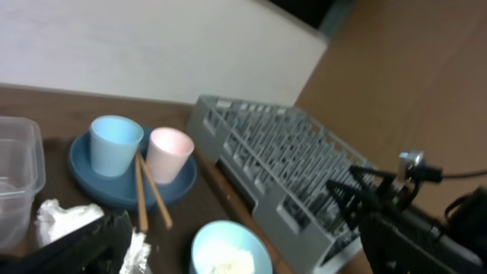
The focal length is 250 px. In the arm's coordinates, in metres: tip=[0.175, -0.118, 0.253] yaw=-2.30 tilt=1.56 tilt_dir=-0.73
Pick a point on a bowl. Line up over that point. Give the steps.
Bowl: at (224, 236)
Where the gripper would land: below the image
Gap right in the image ≈ 0.072 m
Gap up in the image ≈ 0.203 m
Image right, in the arm's axes = (cos(yaw), sin(yaw)) = (cos(-2.30), sin(-2.30)) = (-0.666, -0.746)
Image up, in the arm's axes = (-sin(yaw), cos(yaw)) = (0.746, -0.666)
Move = gap right × image right + gap up × image up = 0.072 × (-0.666, -0.746) + 0.203 × (0.746, -0.666) = (0.103, -0.189) m
New position = tip + move = (0.175, -0.118) + (0.103, -0.189) = (0.278, -0.307) m
Length of the move = √(0.103² + (-0.189)²) = 0.215 m
Lined up before moving (within 0.02 m)? 0.215 ≥ 0.02, so no
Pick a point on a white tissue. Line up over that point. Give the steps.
White tissue: at (59, 221)
Where the gripper would land: below the image
Gap right in the image ≈ -0.129 m
Gap up in the image ≈ 0.130 m
Image right, in the arm's axes = (cos(yaw), sin(yaw)) = (cos(-2.30), sin(-2.30)) = (-0.666, -0.746)
Image up, in the arm's axes = (-sin(yaw), cos(yaw)) = (0.746, -0.666)
Move = gap right × image right + gap up × image up = -0.129 × (-0.666, -0.746) + 0.130 × (0.746, -0.666) = (0.183, 0.010) m
New position = tip + move = (0.175, -0.118) + (0.183, 0.010) = (0.358, -0.108) m
Length of the move = √(0.183² + 0.010²) = 0.183 m
Lined up before moving (within 0.02 m)? 0.183 ≥ 0.02, so no
